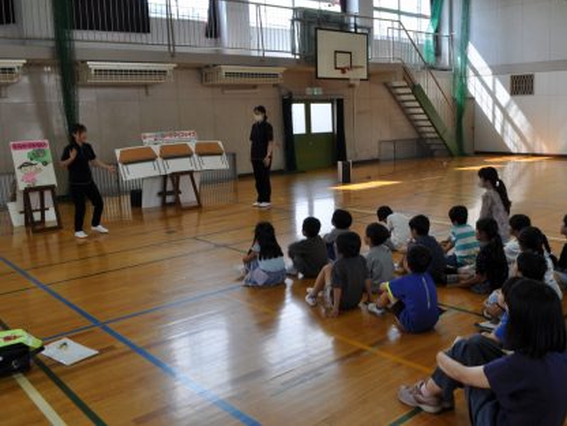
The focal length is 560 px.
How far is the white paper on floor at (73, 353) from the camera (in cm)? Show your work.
Endpoints: (41, 351), (98, 353)
Physical size ≈ 39.5 cm
Size in the image = √((98 - 41)² + (353 - 351)²) = 57 px
Distance from the camera = focal length · physical size / size in the image = 560 · 39.5 / 57 = 388.1 cm
